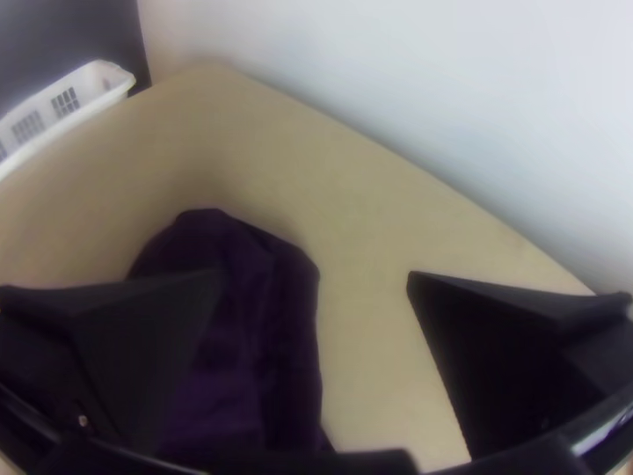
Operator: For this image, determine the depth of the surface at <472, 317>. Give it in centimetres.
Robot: It's roughly 6.9 cm from the lens.
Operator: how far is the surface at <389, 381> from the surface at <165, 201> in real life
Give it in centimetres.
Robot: It's about 27.5 cm.
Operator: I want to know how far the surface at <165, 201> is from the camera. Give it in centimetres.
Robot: Estimated at 29.4 cm.
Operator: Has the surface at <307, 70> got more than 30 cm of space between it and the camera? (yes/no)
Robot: yes
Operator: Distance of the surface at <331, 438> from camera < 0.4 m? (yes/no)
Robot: yes
